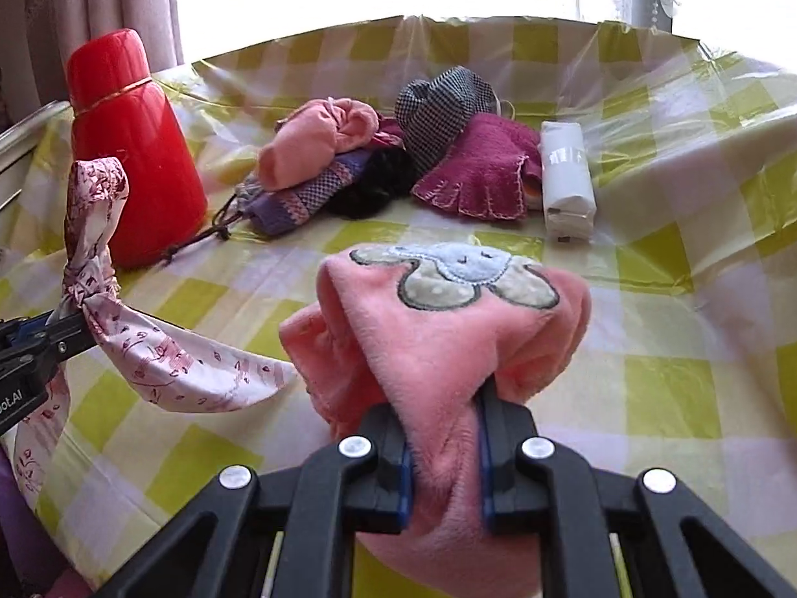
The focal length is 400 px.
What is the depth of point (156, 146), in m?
0.285
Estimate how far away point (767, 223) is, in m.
0.184
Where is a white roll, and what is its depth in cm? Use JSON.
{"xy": [565, 180], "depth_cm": 30.4}
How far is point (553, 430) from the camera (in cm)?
17.8
